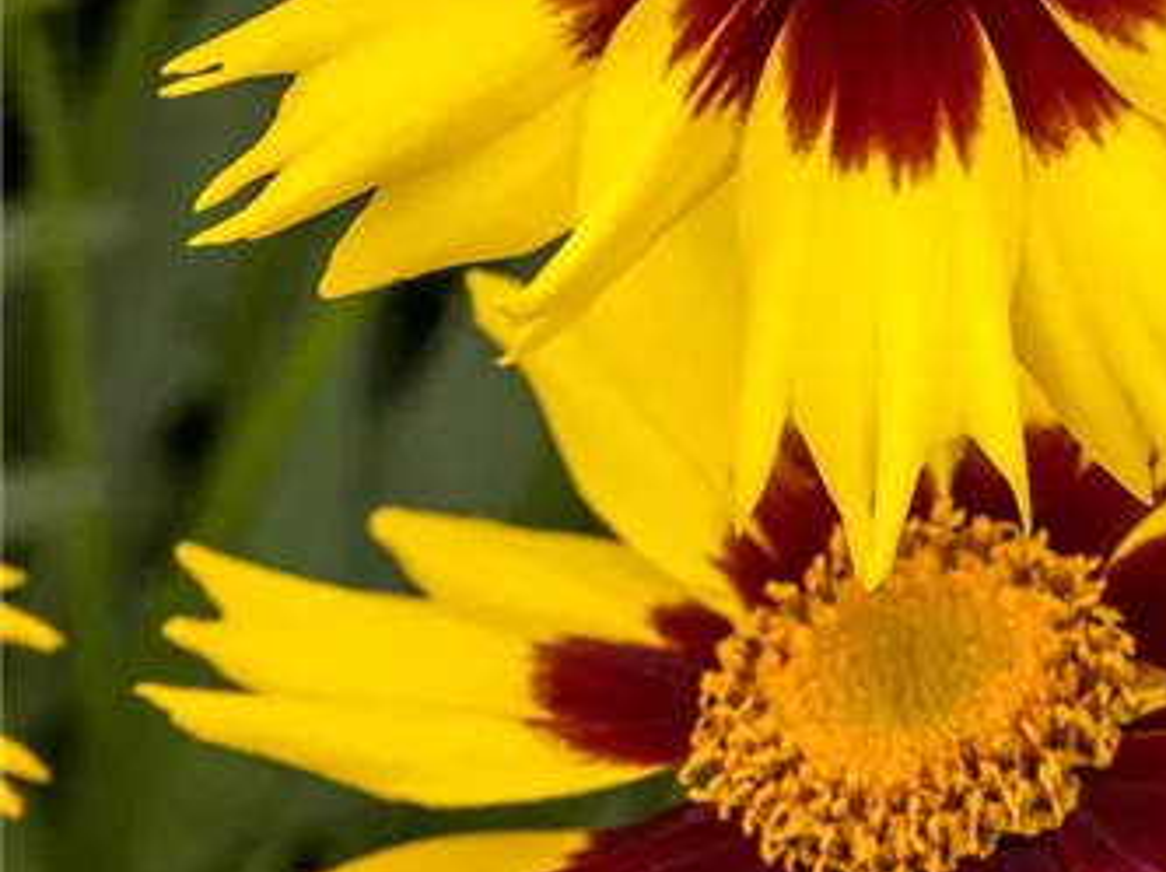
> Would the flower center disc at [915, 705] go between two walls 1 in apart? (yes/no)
Yes.
